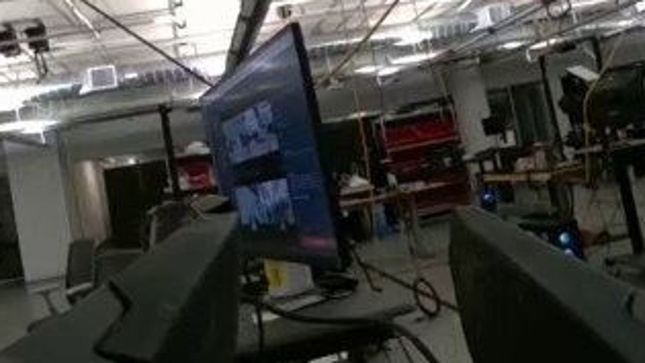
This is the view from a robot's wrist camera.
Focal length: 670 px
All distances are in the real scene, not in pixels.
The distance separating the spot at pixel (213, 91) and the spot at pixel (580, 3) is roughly 485 centimeters.
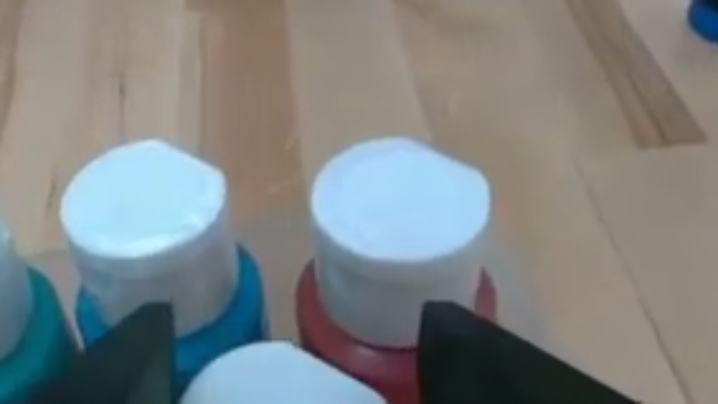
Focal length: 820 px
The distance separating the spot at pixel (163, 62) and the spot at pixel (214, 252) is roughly 22 centimeters.
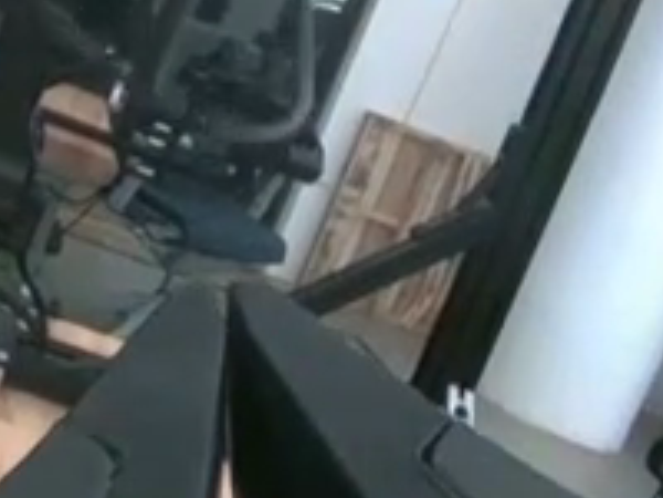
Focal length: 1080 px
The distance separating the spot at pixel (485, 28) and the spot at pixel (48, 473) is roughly 456 centimeters.
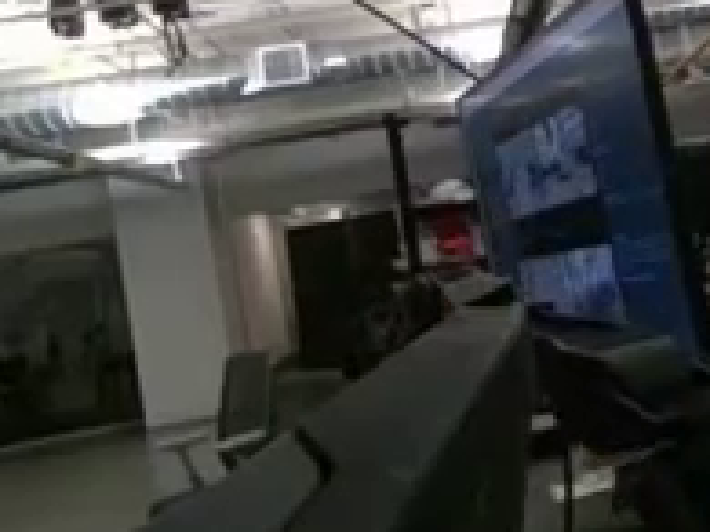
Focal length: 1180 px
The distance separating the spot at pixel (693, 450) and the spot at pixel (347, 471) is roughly 56 centimeters.
